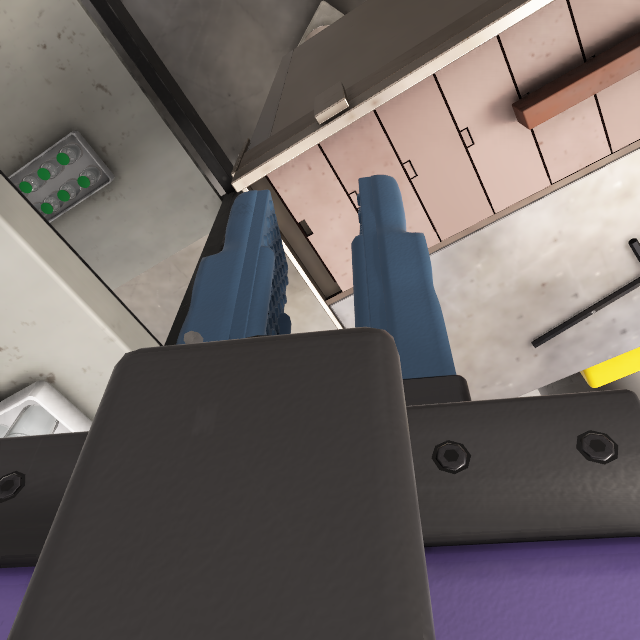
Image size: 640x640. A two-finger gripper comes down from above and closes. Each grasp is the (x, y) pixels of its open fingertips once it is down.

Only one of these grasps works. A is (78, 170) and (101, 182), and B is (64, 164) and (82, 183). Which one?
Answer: A

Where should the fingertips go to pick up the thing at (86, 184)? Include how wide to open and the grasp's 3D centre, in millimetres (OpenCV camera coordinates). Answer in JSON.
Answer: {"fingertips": [[81, 167], [99, 185]], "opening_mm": 42, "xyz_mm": [-413, -258, 963]}

